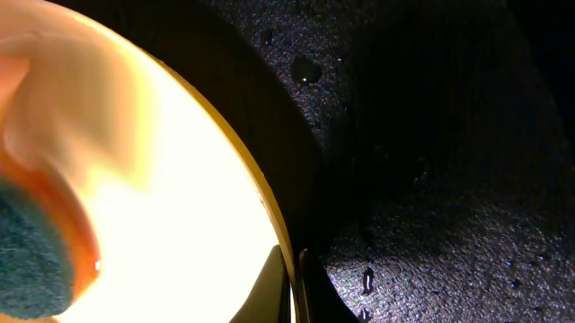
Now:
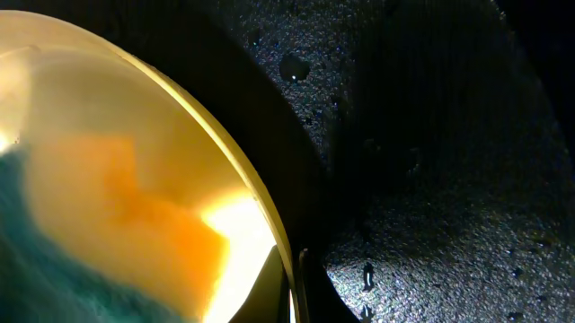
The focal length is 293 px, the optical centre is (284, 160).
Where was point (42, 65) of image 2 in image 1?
[36, 64]
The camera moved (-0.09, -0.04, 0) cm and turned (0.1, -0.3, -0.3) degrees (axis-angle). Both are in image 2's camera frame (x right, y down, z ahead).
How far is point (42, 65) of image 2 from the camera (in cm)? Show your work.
In image 1: (36, 64)
Lens distortion: small
Corrected for the turn = (36, 64) rotated by (-0.1, 0.3, 0.3) degrees = (39, 64)
Disparity in x = 39 - 42 = -3 px, too small to triangulate
Depth by eye ≈ 11.1 cm
